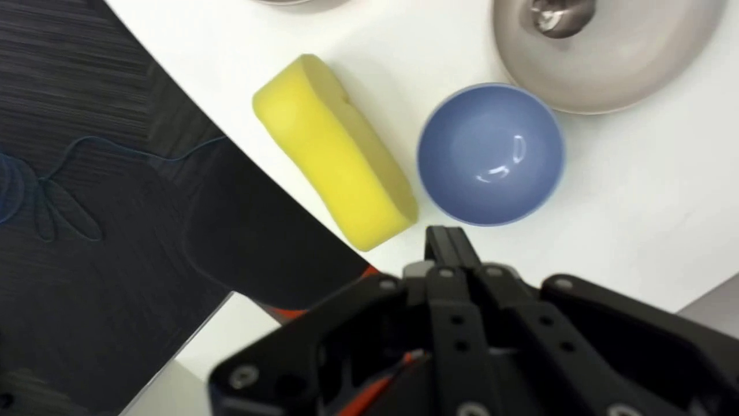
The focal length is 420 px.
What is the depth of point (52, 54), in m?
1.358
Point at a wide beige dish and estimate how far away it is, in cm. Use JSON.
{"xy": [593, 71], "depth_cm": 47.9}
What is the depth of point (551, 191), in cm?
43.7
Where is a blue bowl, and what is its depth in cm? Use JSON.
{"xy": [491, 146], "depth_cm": 50.1}
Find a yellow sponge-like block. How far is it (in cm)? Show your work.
Position in the image: (319, 129)
Edges: (279, 73), (396, 234)
Span in pixels = sqrt((396 - 279)^2 + (234 - 73)^2) = 199 px
Real span: about 20.7 cm
Depth = focal length * real span / span in pixels = 420 * 20.7 / 199 = 43.7 cm
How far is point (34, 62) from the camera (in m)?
1.378
